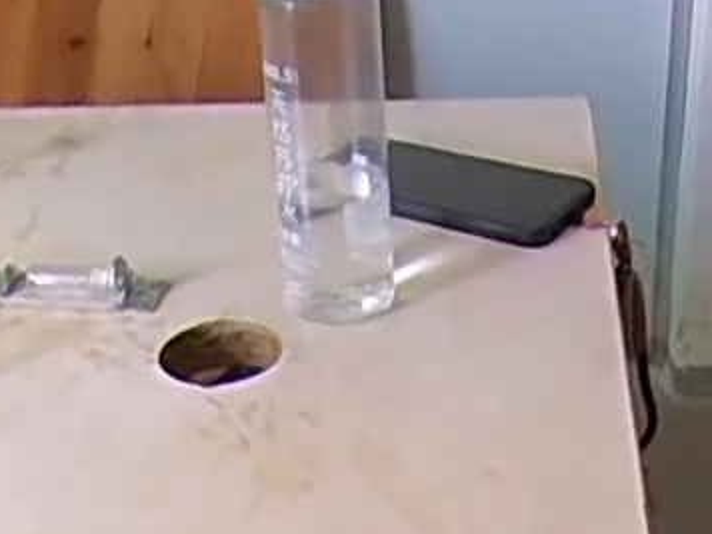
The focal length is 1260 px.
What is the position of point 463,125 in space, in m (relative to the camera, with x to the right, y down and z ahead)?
(0.066, -0.088, 0.783)

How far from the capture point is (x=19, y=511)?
0.508 m

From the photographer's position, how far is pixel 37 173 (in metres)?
0.805

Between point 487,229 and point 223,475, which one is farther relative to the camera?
point 487,229

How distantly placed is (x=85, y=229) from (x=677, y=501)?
0.997 metres

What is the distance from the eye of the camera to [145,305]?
2.109 feet

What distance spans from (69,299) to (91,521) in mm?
176

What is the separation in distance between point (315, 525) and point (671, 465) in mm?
1156

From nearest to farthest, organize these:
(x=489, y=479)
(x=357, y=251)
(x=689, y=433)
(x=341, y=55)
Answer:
(x=489, y=479)
(x=341, y=55)
(x=357, y=251)
(x=689, y=433)

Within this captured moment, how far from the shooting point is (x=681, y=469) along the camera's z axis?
1.552 metres

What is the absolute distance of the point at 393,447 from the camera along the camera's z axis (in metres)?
0.533

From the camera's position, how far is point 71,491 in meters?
0.516

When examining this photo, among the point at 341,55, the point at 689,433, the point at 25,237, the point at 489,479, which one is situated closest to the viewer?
the point at 489,479

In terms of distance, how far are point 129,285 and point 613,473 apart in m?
0.264

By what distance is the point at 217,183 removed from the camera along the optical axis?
780 mm

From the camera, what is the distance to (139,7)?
149.8 centimetres

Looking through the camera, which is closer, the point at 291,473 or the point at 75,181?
the point at 291,473

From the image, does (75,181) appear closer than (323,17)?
No

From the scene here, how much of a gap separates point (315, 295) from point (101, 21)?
0.978m

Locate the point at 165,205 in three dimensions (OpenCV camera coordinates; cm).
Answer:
(-11.6, -3.8, 76.2)

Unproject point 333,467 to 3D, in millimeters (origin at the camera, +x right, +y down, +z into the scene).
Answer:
(-9, 83, 518)

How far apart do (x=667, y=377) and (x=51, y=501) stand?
132.3 cm

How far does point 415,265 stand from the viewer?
66.0 cm
